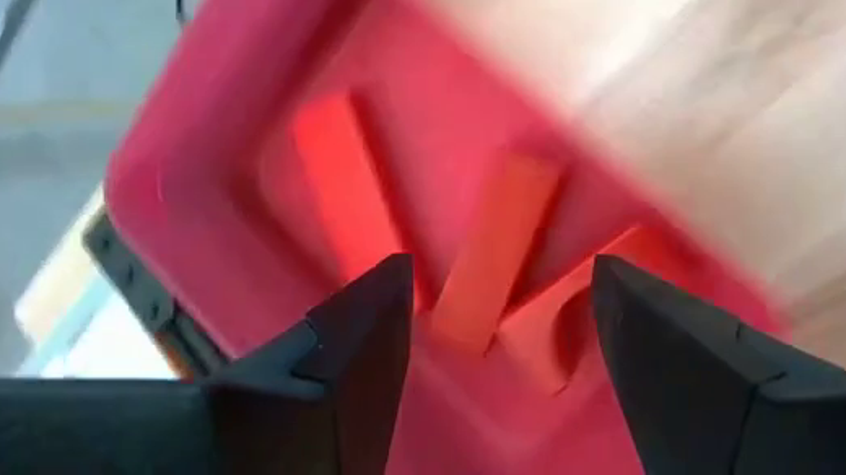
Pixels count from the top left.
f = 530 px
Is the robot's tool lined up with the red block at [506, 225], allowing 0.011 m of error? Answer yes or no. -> No.
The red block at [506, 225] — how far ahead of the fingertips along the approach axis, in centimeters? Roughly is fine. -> I'd say 8 cm.
